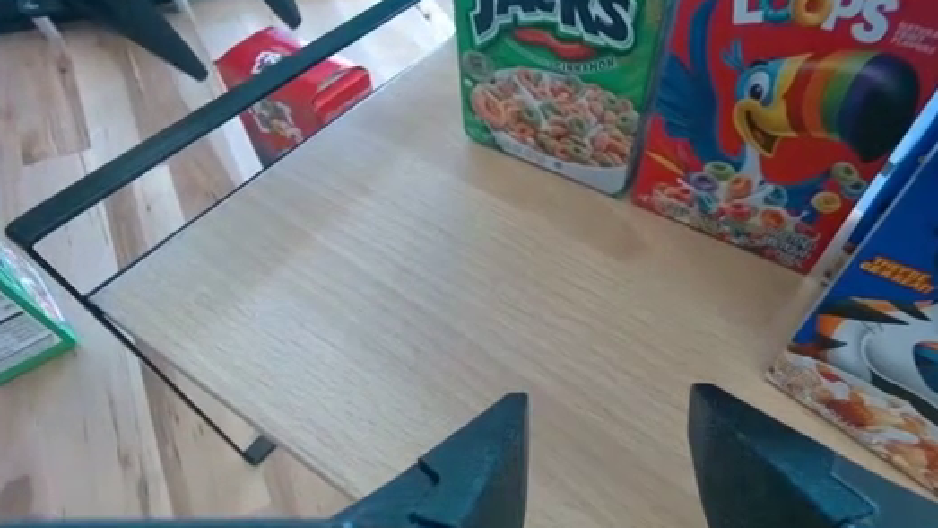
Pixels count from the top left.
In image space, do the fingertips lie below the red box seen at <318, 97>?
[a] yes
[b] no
[a]

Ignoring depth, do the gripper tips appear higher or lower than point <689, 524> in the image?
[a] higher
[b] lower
[a]

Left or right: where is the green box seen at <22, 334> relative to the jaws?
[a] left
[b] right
[a]

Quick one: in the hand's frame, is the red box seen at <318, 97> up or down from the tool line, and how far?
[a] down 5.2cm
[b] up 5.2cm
[b]

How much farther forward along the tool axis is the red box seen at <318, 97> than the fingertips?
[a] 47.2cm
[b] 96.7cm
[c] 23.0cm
[c]

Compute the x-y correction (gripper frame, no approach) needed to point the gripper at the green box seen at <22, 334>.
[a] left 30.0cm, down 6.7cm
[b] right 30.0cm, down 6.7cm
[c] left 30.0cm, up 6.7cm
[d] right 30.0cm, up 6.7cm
[a]

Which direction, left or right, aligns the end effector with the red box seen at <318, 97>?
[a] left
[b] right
[a]

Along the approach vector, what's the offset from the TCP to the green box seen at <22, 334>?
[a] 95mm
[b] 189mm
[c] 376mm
[b]

